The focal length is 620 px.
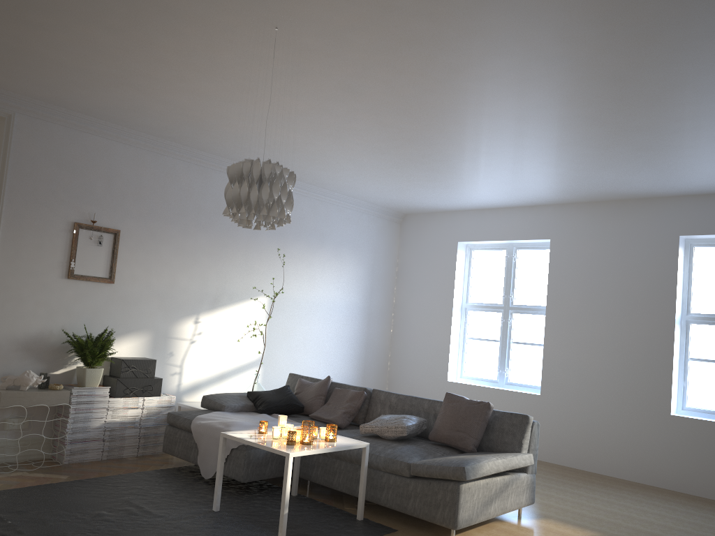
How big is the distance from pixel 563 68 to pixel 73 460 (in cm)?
449

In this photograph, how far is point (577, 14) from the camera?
284cm

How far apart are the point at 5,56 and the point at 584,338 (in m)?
5.64

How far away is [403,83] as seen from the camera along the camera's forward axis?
383cm

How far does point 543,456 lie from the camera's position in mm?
6621

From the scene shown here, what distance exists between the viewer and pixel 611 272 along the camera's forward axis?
250 inches

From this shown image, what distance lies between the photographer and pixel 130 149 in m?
5.45

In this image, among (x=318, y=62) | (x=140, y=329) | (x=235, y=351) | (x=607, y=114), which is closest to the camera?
(x=318, y=62)

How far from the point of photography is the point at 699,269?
6.05 meters

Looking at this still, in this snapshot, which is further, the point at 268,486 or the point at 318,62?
the point at 268,486

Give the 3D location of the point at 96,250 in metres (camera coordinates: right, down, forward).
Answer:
(-2.21, -0.23, 5.23)

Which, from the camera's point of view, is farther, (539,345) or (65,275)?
(539,345)

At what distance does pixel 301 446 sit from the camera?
3.83 metres

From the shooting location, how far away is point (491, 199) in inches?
270

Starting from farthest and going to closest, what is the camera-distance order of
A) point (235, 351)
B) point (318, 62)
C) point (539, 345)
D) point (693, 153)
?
1. point (539, 345)
2. point (235, 351)
3. point (693, 153)
4. point (318, 62)

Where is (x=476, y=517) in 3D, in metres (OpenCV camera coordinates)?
(0.75, 1.51, 3.91)

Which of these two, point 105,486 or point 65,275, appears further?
point 65,275

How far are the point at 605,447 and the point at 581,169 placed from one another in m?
2.81

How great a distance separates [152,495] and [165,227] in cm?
250

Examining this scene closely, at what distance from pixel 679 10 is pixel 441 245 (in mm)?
5148

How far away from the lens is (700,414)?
19.2ft

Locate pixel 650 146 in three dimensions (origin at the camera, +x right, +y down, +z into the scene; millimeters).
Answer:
(2177, -978, 4602)

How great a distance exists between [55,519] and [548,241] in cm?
548
